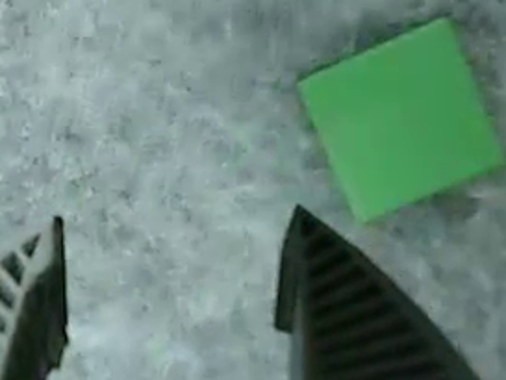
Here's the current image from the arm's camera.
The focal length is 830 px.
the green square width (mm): 36
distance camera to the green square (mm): 186
